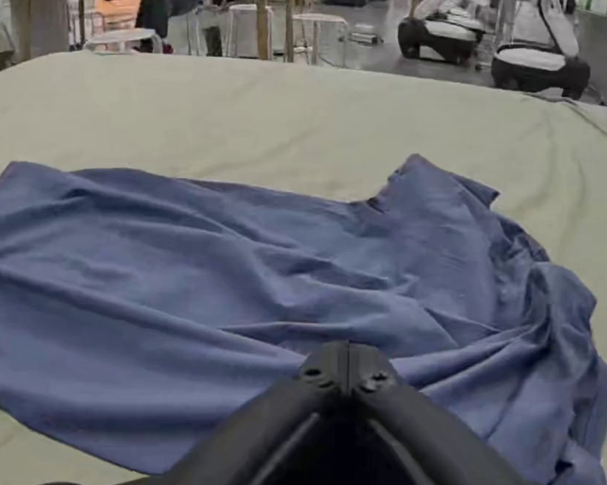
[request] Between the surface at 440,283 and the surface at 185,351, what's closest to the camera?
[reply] surface at 185,351
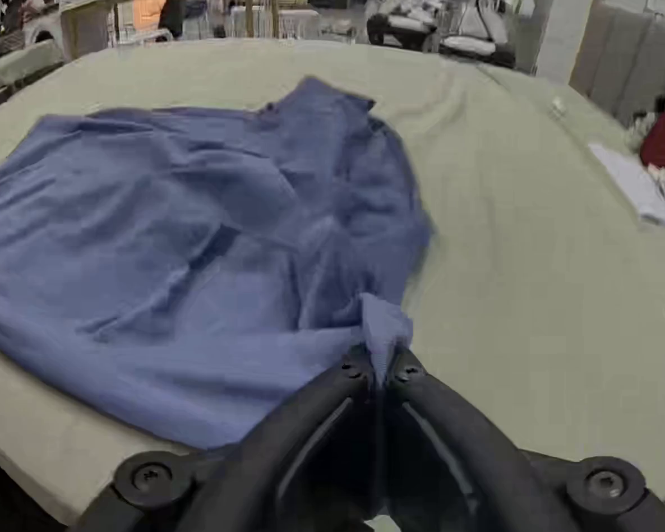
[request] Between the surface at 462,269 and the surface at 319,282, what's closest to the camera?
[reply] surface at 319,282
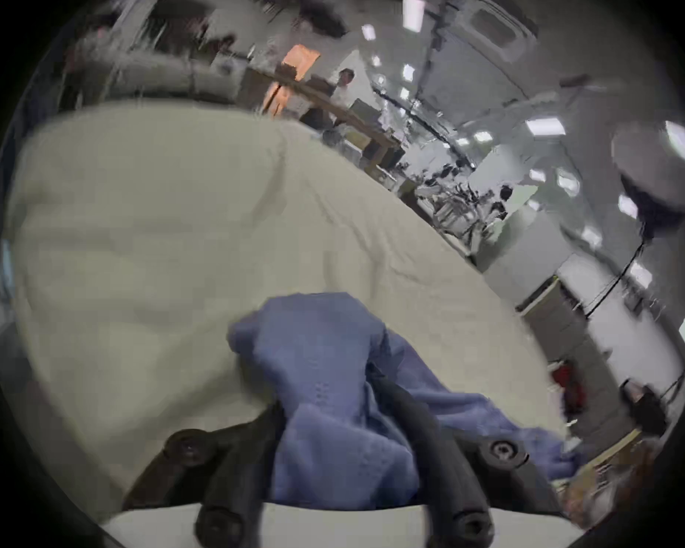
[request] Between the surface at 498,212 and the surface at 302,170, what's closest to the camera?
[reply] surface at 302,170
